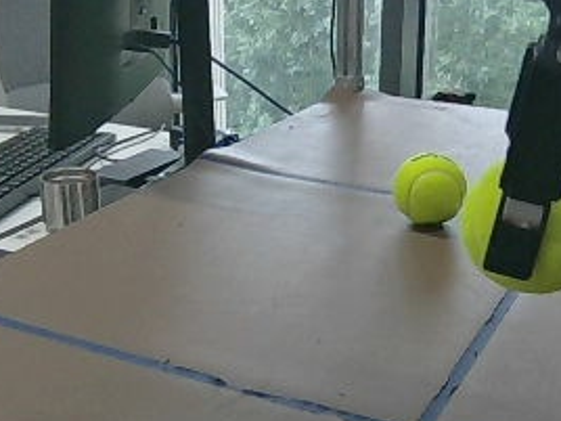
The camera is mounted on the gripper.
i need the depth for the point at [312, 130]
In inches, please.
48.2 inches
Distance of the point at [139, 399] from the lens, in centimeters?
61.6 centimeters
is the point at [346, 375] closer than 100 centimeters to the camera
Yes
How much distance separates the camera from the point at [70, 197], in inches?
38.1 inches
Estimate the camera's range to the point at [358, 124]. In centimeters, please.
125.7 centimeters
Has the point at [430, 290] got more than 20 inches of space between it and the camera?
Yes
